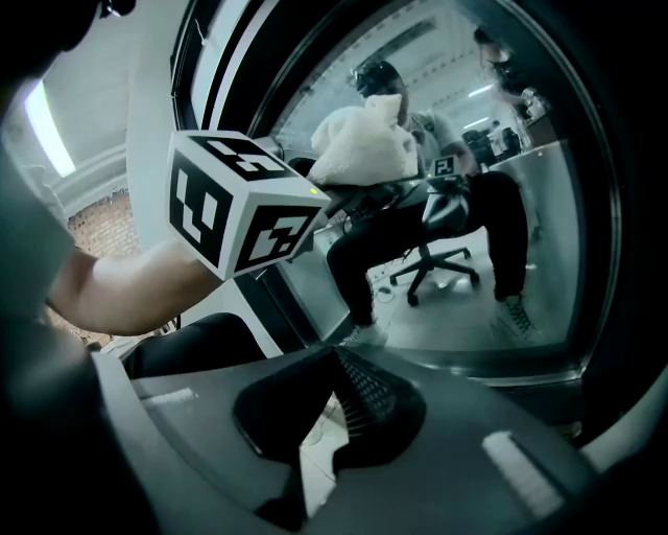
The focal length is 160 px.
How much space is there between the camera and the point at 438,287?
819mm

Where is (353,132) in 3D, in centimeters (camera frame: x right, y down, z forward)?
(1.8, -12.4, 11.8)

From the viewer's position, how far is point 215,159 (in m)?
0.063

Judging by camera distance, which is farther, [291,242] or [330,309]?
[330,309]

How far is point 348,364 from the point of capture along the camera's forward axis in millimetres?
70

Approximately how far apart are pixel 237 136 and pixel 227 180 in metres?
0.077

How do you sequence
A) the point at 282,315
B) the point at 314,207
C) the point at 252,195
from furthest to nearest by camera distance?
the point at 282,315, the point at 314,207, the point at 252,195

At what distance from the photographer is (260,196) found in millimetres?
73

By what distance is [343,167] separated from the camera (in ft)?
0.461

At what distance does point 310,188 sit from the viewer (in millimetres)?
110

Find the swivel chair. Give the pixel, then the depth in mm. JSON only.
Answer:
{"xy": [442, 260], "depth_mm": 827}

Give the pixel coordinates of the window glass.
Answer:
(548, 266)

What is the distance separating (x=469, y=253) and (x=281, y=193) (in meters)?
1.282

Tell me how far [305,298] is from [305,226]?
2.148 ft

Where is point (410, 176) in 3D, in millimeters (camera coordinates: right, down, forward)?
(80, -95, 142)

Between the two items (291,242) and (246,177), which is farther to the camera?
(291,242)

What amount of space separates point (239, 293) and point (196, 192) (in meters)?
0.611

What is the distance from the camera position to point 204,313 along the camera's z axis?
482mm

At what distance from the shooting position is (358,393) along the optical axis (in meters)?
0.063
